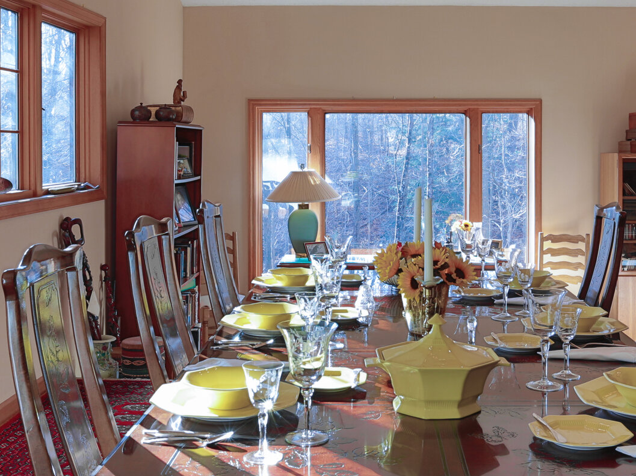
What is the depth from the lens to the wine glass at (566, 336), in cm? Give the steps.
Edges: (567, 304), (566, 385)
True span parallel to the image plane ≈ 18.0 cm
Span in the image = √((567 - 566)² + (385 - 304)²) = 81 px
Focal length ≈ 930 px
Distance = focal length · true span / span in the image = 930 · 18.0 / 81 = 206.7 cm
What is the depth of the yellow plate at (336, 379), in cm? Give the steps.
Edges: (317, 381), (366, 381)
True span parallel to the image plane ≈ 10.8 cm
Span in the image = 366 - 317 = 49 px
Distance = focal length · true span / span in the image = 930 · 10.8 / 49 = 205.0 cm
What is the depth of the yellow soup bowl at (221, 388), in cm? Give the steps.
Edges: (184, 379), (245, 379)
True span parallel to the image plane ≈ 12.5 cm
Span in the image = 245 - 184 = 61 px
Distance = focal length · true span / span in the image = 930 · 12.5 / 61 = 190.6 cm
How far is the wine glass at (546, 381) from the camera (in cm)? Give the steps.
Edges: (544, 342), (559, 390)
True span parallel to the image plane ≈ 11.0 cm
Span in the image = √((559 - 544)² + (390 - 342)²) = 50 px
Distance = focal length · true span / span in the image = 930 · 11.0 / 50 = 204.6 cm
